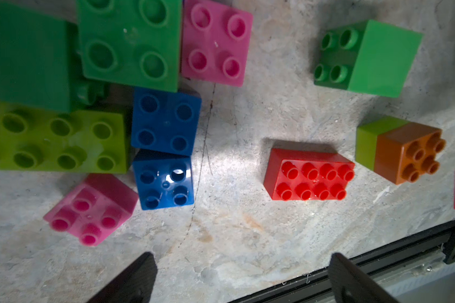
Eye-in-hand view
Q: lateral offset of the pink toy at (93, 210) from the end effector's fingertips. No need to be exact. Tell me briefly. 85mm to the left, approximately.
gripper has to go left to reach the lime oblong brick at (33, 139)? yes
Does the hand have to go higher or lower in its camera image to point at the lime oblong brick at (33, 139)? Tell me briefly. Shift up, then it points at the lime oblong brick at (33, 139).
